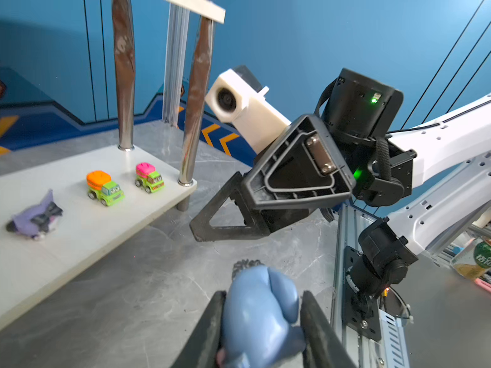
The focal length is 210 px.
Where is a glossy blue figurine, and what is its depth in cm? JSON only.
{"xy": [261, 339], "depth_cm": 7.1}
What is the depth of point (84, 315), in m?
0.268
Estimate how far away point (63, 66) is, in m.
0.486
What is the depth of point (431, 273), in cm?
58.6
